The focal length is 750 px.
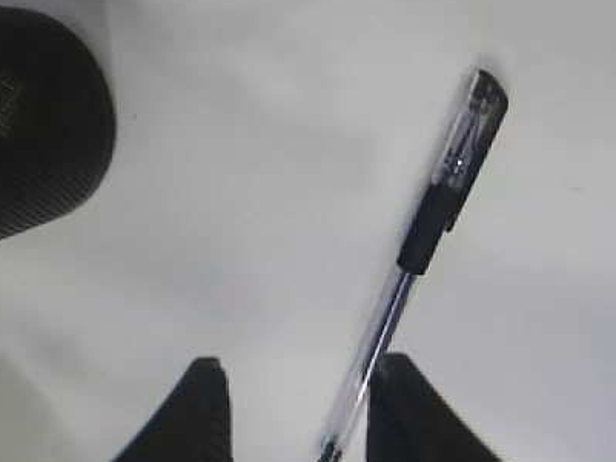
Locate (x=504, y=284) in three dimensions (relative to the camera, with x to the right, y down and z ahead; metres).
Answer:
(0.065, 0.018, 0.249)

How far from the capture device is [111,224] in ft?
0.923

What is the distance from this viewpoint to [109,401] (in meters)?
0.302

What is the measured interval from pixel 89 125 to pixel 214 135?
0.042 metres

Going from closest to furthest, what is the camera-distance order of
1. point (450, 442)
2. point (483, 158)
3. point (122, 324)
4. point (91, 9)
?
point (450, 442), point (483, 158), point (91, 9), point (122, 324)

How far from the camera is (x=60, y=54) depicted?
25.0 centimetres

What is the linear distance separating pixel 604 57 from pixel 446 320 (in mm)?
97

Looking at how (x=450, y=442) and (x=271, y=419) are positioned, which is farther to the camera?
(x=271, y=419)

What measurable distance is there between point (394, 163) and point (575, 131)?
56 millimetres

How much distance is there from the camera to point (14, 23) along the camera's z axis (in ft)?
0.796

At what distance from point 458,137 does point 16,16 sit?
0.152 meters

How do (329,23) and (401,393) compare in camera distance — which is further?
(329,23)

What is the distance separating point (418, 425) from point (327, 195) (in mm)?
168

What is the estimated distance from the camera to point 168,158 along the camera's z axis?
10.59 inches

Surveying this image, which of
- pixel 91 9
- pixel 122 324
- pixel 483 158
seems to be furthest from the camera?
pixel 122 324

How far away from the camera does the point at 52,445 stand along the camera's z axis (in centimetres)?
31.4

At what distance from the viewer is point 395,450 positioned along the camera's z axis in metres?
0.094

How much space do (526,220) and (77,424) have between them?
0.195 metres

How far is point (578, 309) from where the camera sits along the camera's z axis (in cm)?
24.5

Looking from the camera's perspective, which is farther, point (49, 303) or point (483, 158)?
point (49, 303)

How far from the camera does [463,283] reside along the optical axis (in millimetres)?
253

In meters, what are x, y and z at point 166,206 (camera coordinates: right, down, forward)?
(-0.052, -0.009, 0.274)

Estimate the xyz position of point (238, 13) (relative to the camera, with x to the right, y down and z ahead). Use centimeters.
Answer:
(-2.3, -7.3, 25.0)
